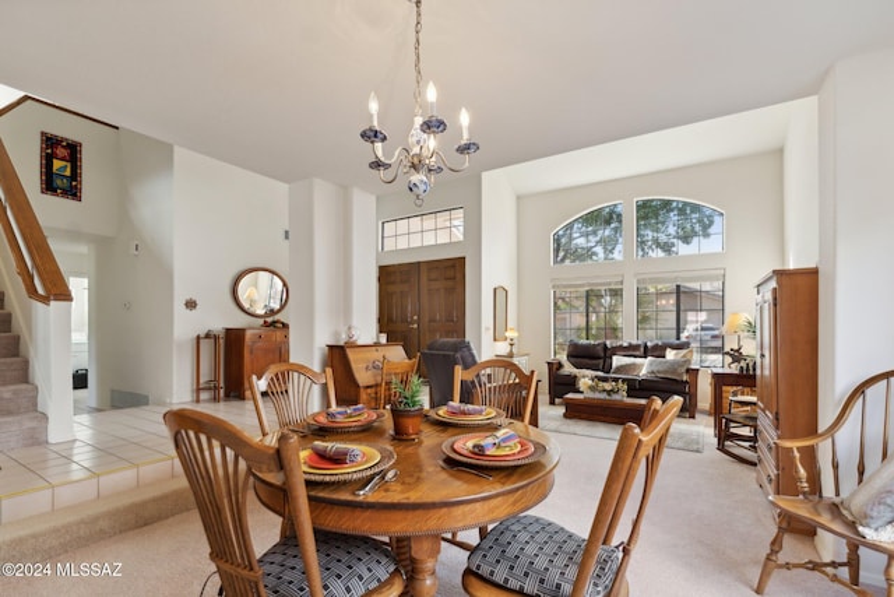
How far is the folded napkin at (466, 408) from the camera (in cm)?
204.6
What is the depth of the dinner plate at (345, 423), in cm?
186.3
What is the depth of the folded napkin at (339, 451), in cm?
132.5
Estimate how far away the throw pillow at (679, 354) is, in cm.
591.4
